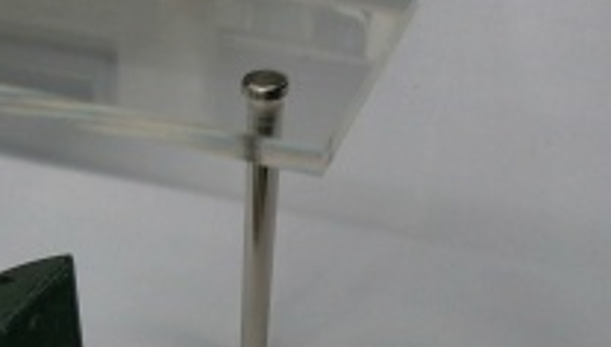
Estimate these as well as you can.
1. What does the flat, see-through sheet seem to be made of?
It seems to be made of clear plastic or glass.
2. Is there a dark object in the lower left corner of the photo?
Yes, there is.
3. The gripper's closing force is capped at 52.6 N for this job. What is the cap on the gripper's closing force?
52.6 N
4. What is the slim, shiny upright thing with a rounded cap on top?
It is a metal rod or post.
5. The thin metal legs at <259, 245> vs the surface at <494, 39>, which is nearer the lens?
the thin metal legs at <259, 245>
